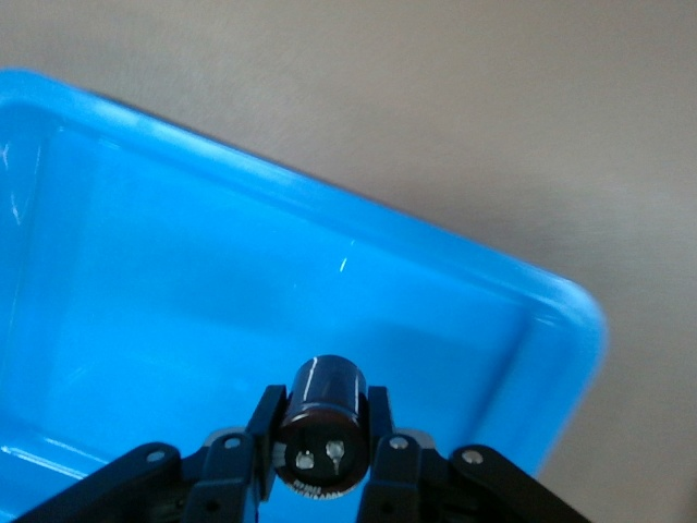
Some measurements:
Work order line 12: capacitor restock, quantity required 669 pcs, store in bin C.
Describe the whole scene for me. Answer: A black gripper at the bottom of the view is holding a dark cylindrical component with two metal terminals. Beneath it is a shiny blue plastic tray that looks otherwise empty where it can be seen. The tray rests on a plain greyish-beige surface.
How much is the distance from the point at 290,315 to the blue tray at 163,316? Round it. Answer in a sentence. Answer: The segment joining the point at 290,315 and the blue tray at 163,316 has a length of 7 centimeters.
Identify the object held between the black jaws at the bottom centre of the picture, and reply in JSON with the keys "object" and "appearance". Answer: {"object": "small cylindrical component, likely an electrolytic capacitor", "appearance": "dark, glossy body with two metal terminals on the end facing the camera"}
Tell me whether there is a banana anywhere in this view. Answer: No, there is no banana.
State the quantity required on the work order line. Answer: 669 pcs
